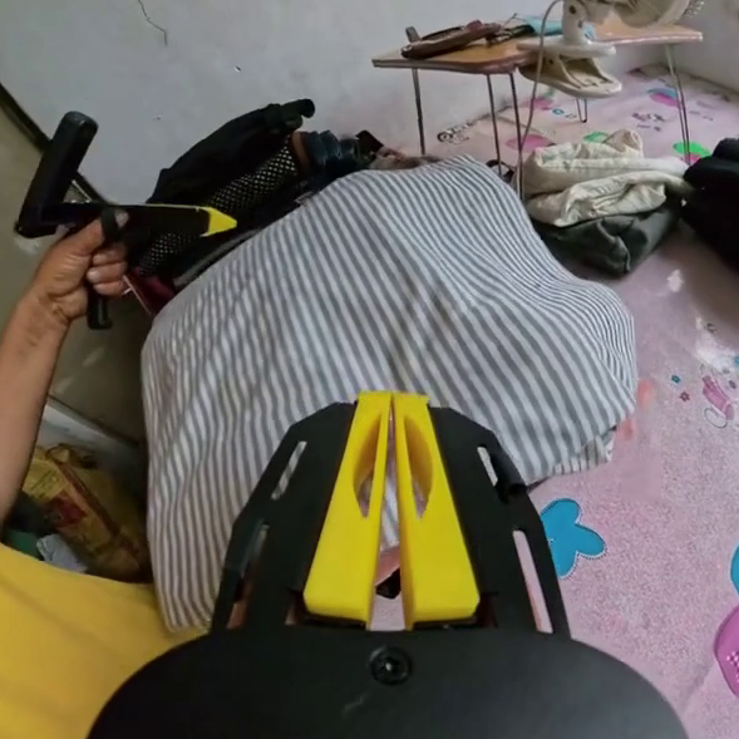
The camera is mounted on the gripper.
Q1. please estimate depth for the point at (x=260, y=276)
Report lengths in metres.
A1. 0.341 metres.

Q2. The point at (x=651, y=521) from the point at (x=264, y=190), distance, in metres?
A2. 0.915 metres.

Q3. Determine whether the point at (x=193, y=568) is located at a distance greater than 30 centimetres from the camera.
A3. No.

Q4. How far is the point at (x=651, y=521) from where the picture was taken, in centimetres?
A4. 38.9 centimetres.

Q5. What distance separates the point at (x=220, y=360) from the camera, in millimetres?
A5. 305 millimetres.

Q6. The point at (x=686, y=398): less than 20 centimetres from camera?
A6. No.

